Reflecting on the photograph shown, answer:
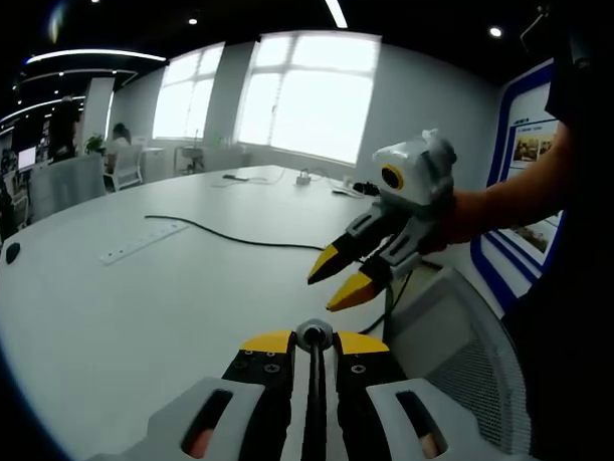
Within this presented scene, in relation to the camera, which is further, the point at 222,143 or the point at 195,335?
the point at 222,143

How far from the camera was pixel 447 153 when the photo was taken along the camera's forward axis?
0.155m

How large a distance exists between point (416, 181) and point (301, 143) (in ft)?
8.805

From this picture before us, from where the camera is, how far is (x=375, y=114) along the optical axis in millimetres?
2115

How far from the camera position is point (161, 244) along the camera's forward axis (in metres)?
0.456

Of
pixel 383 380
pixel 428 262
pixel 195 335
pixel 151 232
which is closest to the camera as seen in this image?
pixel 383 380

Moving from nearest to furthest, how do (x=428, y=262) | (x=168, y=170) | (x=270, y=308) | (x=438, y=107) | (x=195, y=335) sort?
(x=195, y=335) < (x=270, y=308) < (x=438, y=107) < (x=428, y=262) < (x=168, y=170)

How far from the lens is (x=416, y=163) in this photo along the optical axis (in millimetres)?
161

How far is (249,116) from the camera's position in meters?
2.743

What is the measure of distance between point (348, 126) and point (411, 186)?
2.506m

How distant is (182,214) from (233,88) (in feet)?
9.772

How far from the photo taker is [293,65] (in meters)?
2.272

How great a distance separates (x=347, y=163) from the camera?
2.465 m

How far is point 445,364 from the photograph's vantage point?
206mm

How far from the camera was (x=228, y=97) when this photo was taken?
8.821 ft

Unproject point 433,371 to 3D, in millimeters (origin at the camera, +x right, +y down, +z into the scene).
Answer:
(180, 200, 214)

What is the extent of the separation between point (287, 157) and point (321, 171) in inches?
19.97

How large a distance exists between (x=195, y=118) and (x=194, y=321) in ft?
12.856

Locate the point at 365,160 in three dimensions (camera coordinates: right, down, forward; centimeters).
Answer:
(67.7, -82.8, 233.5)

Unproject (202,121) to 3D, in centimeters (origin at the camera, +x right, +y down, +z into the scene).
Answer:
(-179.7, -188.2, 298.5)

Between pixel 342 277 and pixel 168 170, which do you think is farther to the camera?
pixel 168 170

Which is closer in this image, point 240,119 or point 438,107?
point 438,107

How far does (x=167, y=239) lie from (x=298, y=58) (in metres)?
2.952
